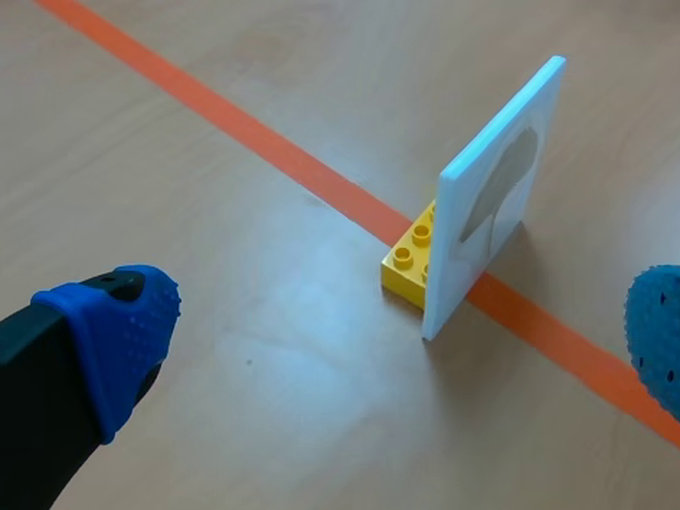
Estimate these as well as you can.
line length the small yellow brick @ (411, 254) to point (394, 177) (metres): 0.06
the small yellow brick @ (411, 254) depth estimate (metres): 0.25
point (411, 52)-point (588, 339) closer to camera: point (588, 339)
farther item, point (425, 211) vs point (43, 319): point (425, 211)
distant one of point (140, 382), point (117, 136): point (117, 136)
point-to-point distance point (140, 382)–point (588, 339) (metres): 0.21
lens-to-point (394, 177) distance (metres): 0.30
